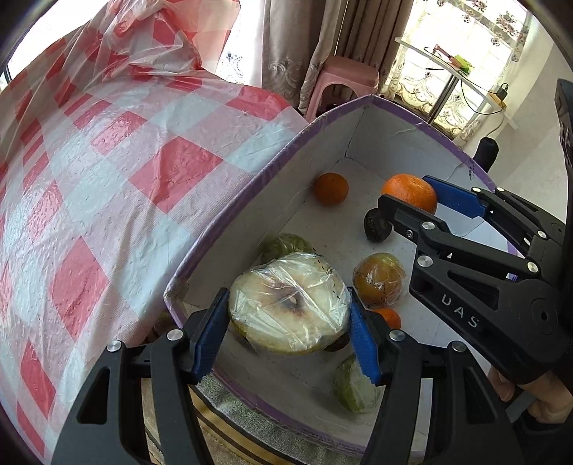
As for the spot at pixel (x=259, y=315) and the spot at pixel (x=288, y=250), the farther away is the spot at pixel (x=288, y=250).
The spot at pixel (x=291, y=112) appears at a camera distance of 17.7 cm.
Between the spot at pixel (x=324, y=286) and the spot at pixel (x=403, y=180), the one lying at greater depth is the spot at pixel (x=403, y=180).
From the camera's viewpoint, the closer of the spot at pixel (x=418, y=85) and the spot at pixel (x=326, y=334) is the spot at pixel (x=326, y=334).
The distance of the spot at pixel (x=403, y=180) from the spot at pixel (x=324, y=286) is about 9.1 cm.
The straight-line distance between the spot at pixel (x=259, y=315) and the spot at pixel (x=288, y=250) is 10.8 cm.
